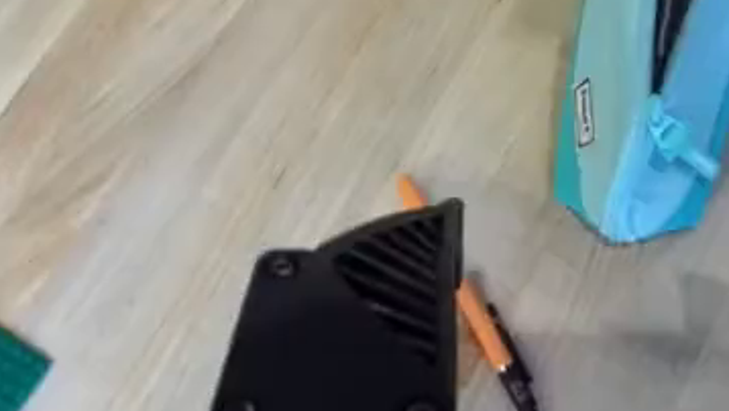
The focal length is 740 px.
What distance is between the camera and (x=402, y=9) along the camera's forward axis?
434 mm

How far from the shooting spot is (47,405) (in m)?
0.42

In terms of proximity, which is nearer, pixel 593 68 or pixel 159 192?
pixel 593 68

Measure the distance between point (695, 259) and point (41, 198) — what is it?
36.3 cm

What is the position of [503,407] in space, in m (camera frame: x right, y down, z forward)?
(0.069, 0.100, 0.367)

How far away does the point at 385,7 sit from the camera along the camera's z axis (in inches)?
17.20

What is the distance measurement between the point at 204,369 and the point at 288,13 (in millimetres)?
208

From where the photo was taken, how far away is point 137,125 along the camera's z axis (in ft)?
1.48

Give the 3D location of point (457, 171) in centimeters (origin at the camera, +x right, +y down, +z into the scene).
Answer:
(5.1, -1.8, 40.2)

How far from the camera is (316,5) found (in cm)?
44.7

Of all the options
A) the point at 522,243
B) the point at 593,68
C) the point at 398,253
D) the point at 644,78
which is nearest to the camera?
the point at 398,253

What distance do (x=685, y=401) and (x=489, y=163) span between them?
155 mm

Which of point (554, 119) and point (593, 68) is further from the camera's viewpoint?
point (554, 119)

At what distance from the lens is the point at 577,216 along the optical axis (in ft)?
1.24

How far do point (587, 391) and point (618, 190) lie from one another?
106mm

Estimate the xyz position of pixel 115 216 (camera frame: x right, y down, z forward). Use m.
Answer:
(-0.138, 0.006, 0.439)

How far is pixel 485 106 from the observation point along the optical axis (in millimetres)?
408

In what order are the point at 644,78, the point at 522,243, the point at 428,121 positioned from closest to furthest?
1. the point at 644,78
2. the point at 522,243
3. the point at 428,121

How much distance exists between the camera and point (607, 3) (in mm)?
335

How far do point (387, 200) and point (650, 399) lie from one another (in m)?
0.17

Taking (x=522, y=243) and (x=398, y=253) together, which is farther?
(x=522, y=243)

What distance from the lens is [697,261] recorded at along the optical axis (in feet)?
1.19

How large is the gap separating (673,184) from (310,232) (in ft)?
0.63
